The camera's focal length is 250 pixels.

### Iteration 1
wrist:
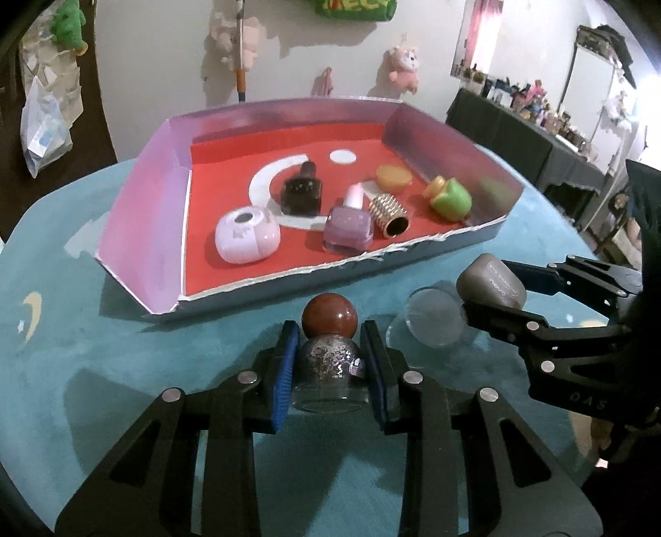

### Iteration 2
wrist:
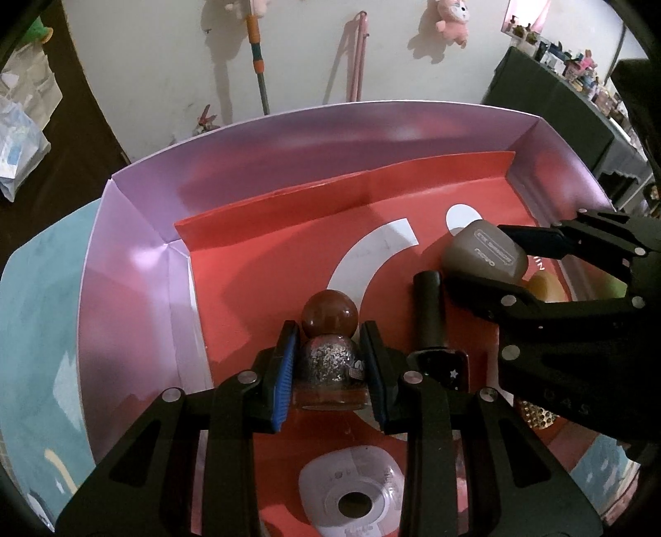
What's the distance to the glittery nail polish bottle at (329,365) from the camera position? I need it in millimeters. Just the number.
94
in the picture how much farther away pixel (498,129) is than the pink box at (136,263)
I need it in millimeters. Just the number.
41
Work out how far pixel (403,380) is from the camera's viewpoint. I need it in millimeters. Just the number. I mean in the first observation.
76
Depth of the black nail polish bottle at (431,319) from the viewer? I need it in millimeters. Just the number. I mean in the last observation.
116
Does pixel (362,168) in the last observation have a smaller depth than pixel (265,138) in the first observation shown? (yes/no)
yes
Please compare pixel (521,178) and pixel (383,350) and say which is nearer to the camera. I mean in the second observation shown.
pixel (383,350)
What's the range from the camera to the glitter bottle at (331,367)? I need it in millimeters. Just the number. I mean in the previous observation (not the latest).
93
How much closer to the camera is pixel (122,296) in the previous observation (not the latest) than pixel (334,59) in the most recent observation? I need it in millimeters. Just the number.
605
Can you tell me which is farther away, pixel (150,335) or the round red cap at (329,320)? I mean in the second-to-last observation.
pixel (150,335)
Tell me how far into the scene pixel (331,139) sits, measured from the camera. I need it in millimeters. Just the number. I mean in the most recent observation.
122
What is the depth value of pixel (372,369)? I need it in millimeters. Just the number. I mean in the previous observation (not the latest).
88
